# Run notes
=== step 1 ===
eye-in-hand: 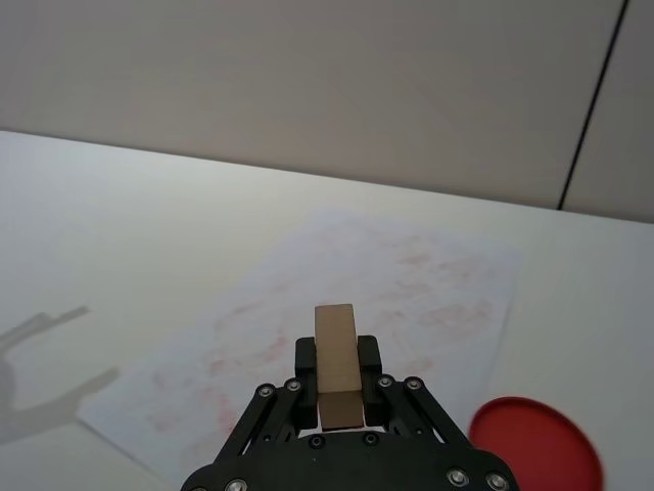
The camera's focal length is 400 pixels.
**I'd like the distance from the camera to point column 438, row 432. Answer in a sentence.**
In camera coordinates, point column 438, row 432 has a depth of 12.3 centimetres.

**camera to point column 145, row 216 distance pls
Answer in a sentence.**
The camera depth at point column 145, row 216 is 44.6 centimetres.

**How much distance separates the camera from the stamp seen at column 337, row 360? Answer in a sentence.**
The estimated depth of the stamp seen at column 337, row 360 from the camera is 16.3 centimetres.

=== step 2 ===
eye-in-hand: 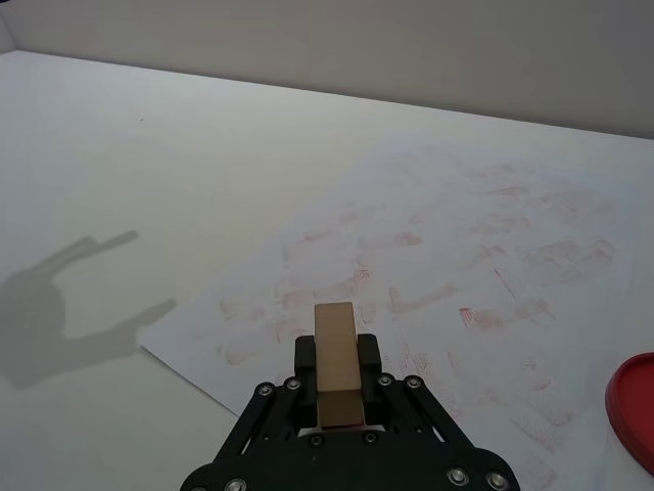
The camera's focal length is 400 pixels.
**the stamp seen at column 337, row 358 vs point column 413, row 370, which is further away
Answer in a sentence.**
Between the stamp seen at column 337, row 358 and point column 413, row 370, the greater distance from the camera belongs to point column 413, row 370.

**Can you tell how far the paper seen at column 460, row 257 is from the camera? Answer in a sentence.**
The distance from the camera to the paper seen at column 460, row 257 is 25.3 centimetres.

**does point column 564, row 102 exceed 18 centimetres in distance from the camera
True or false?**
True.

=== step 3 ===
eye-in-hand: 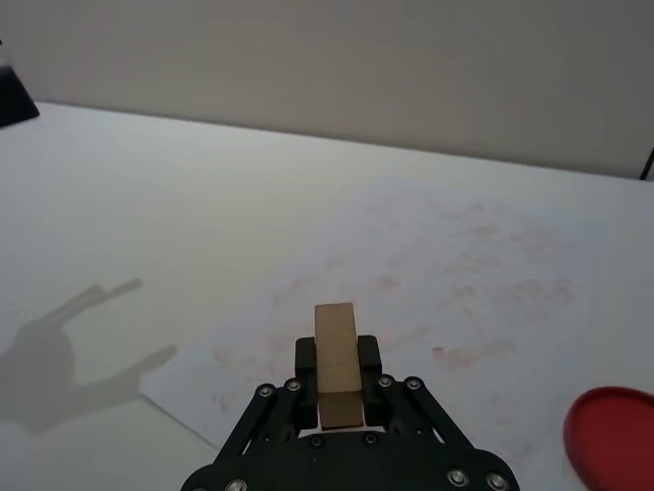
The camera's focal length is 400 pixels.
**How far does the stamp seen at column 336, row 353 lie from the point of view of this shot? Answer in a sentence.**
The estimated depth of the stamp seen at column 336, row 353 from the camera is 16.5 centimetres.

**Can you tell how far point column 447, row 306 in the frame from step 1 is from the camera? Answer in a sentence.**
Relative to the camera, point column 447, row 306 in the frame from step 1 sits at a depth of 31.0 centimetres.

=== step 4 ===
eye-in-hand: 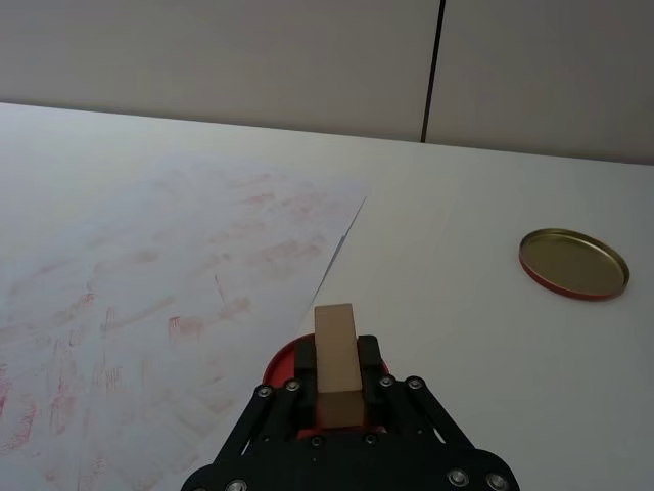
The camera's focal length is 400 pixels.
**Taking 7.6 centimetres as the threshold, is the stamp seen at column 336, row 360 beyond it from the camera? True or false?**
True.

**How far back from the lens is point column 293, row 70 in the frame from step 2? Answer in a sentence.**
The distance from the camera to point column 293, row 70 in the frame from step 2 is 48.8 centimetres.

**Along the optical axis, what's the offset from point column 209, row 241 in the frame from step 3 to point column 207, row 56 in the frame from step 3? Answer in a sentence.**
The additional distance from the camera to point column 207, row 56 in the frame from step 3, beyond point column 209, row 241 in the frame from step 3, is 17.2 centimetres.

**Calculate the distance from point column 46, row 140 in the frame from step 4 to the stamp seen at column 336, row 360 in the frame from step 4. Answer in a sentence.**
The segment joining point column 46, row 140 in the frame from step 4 and the stamp seen at column 336, row 360 in the frame from step 4 has a length of 43.1 centimetres.

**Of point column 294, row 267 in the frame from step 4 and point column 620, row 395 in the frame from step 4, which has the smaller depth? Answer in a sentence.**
Of point column 294, row 267 in the frame from step 4 and point column 620, row 395 in the frame from step 4, the one in front from the camera's view is point column 620, row 395 in the frame from step 4.

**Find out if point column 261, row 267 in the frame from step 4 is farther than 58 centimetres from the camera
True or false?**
False.

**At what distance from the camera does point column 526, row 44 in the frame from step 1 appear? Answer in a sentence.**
The depth of point column 526, row 44 in the frame from step 1 is 35.8 centimetres.

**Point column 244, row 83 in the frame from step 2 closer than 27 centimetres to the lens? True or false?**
False.

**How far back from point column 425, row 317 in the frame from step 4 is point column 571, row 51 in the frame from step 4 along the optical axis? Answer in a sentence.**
Along the depth axis, point column 571, row 51 in the frame from step 4 lies beyond point column 425, row 317 in the frame from step 4 by 9.2 centimetres.

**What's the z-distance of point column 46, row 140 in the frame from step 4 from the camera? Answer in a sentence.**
Seen from the camera, point column 46, row 140 in the frame from step 4 lies at a depth of 42.6 centimetres.

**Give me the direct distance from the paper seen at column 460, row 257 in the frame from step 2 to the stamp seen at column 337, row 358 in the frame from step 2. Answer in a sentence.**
The estimated distance from the stamp seen at column 337, row 358 in the frame from step 2 to the paper seen at column 460, row 257 in the frame from step 2 is 12.6 centimetres.

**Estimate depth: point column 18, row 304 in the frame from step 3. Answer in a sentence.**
Point column 18, row 304 in the frame from step 3 is at a depth of 30.5 centimetres.

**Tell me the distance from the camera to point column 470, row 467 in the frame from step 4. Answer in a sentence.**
The z-distance from the camera to point column 470, row 467 in the frame from step 4 is 9.9 centimetres.

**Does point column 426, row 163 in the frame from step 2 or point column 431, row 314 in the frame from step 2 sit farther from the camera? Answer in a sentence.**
Of the pair point column 426, row 163 in the frame from step 2 and point column 431, row 314 in the frame from step 2, the one farther out is point column 426, row 163 in the frame from step 2.

